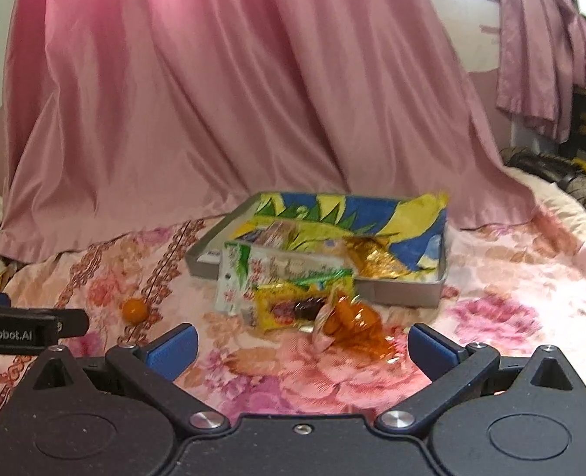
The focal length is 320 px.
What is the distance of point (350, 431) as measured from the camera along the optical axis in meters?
0.053

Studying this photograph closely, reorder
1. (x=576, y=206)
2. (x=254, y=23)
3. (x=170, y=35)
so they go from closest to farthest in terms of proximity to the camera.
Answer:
1. (x=576, y=206)
2. (x=170, y=35)
3. (x=254, y=23)

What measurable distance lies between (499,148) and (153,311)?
3.040 ft

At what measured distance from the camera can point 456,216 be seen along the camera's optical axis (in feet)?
1.768

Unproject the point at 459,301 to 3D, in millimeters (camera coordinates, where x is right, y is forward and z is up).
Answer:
(203, 355, -77)

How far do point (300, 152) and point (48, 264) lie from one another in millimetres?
579

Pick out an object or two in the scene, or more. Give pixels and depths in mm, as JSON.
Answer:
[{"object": "shallow grey cardboard box", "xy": [408, 291], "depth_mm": 349}, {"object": "green-and-white packet", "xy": [255, 272], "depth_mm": 404}]

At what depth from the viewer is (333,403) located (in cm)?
26.1

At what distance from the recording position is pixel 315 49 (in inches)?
21.95

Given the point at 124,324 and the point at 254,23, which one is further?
the point at 254,23

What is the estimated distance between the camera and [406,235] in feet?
1.659

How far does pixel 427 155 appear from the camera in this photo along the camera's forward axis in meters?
0.616

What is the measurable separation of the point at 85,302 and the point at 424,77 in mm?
748

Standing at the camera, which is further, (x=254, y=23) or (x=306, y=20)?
(x=254, y=23)

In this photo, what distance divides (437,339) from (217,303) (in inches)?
13.18

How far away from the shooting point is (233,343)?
1.134ft

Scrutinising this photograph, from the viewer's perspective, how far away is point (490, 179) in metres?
0.544

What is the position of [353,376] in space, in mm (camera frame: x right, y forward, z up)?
(58, 289, -133)
